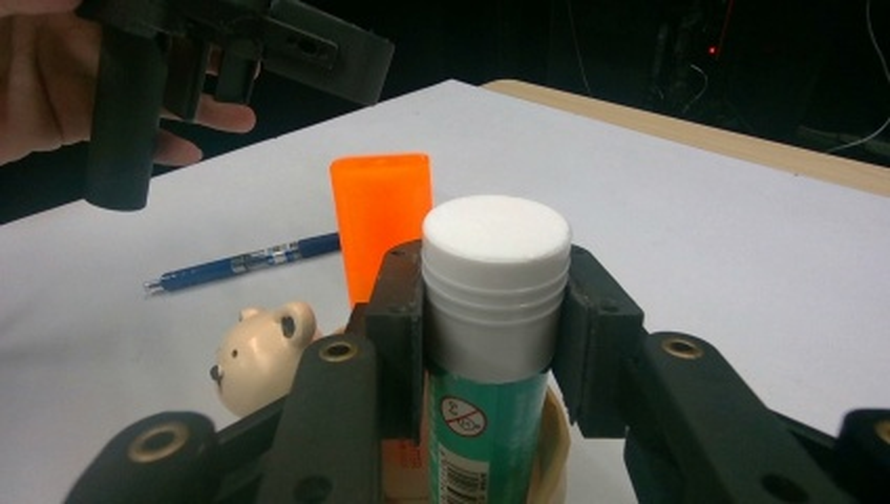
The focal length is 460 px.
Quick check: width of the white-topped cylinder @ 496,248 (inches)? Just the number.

1.0

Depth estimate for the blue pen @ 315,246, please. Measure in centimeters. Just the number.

29.7

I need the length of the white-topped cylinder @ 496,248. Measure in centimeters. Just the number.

3.7

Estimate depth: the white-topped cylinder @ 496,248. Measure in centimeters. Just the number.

7.8

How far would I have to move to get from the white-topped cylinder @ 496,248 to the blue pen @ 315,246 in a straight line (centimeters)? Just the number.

23.7

